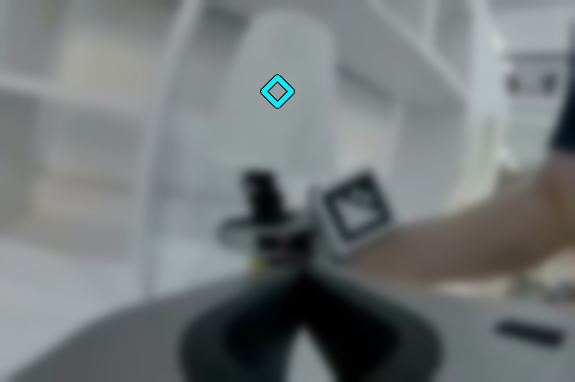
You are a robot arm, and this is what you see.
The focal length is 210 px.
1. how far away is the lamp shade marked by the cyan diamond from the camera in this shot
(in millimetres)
Roughly 187 mm
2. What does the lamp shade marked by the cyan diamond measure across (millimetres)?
Roughly 114 mm
